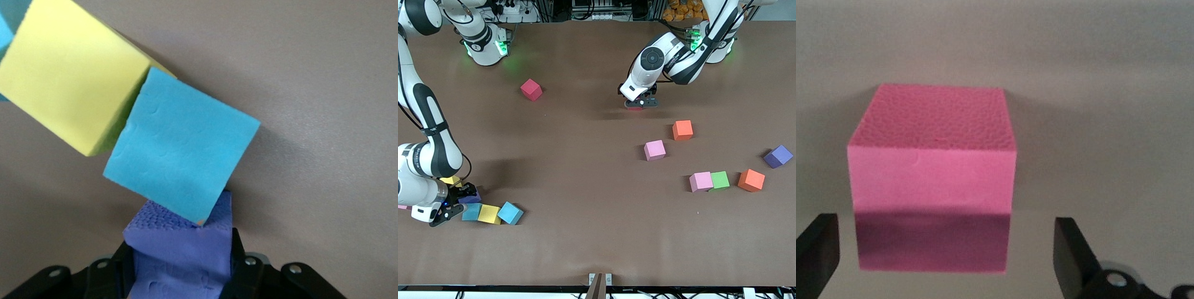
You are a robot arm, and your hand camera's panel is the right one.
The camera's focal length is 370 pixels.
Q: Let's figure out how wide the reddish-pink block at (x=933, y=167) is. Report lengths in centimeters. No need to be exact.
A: A gripper closing on the reddish-pink block at (x=933, y=167) needs an opening of about 6 cm.
